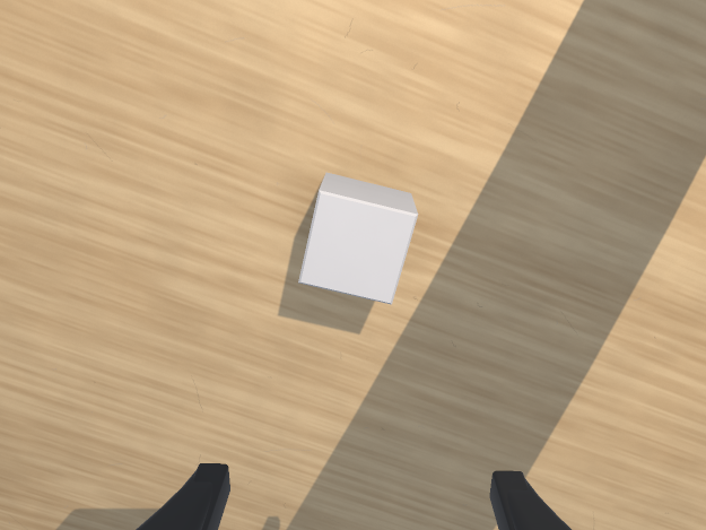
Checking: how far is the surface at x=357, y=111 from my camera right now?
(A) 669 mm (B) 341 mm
B
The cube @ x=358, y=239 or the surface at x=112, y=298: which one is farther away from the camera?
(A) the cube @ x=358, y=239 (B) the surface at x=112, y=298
B
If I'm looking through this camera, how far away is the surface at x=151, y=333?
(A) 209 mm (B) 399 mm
B
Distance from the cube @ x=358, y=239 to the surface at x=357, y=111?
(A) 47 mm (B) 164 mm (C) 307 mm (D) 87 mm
D
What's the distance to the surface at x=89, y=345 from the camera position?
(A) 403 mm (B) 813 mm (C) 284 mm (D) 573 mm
A
